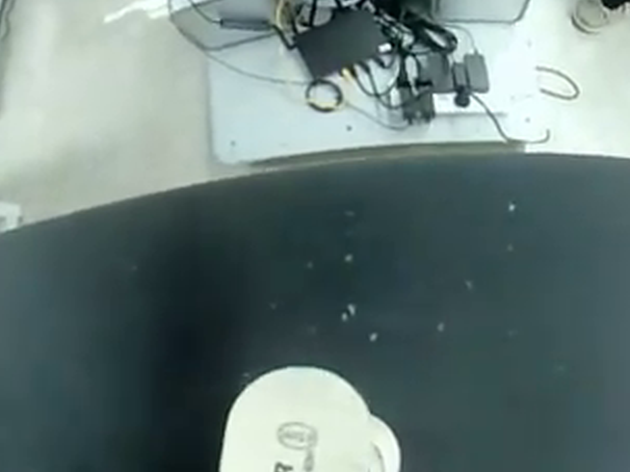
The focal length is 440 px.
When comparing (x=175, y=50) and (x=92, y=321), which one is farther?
(x=175, y=50)

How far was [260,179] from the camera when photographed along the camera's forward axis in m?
0.329

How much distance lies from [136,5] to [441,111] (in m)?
1.015

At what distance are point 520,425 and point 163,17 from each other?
1.372 meters

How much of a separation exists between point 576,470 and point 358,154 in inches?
32.50

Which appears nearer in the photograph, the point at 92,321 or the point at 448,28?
the point at 92,321

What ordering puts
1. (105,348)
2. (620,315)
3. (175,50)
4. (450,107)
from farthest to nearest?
(175,50) > (450,107) > (105,348) > (620,315)

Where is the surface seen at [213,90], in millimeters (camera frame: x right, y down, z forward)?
(-238, -374, 1045)

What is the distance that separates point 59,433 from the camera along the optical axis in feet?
1.162

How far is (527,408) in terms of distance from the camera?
0.277m

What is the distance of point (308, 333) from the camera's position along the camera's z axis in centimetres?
31.2

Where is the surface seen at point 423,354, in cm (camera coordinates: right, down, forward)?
(7.8, 8.0, 29.6)

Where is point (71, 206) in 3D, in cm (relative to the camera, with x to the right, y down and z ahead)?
(-74.5, -12.3, 122.8)

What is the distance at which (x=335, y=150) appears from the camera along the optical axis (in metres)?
0.978

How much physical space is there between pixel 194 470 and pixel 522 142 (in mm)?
928

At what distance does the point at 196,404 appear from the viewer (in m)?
0.326

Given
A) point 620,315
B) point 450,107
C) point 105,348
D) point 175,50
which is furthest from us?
point 175,50

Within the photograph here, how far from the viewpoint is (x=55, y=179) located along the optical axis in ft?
4.094

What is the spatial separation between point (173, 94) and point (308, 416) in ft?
3.852

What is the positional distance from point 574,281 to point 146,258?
33.2 cm

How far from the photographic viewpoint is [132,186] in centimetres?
118.2

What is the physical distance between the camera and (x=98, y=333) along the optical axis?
349 millimetres

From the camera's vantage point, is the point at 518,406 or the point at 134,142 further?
the point at 134,142
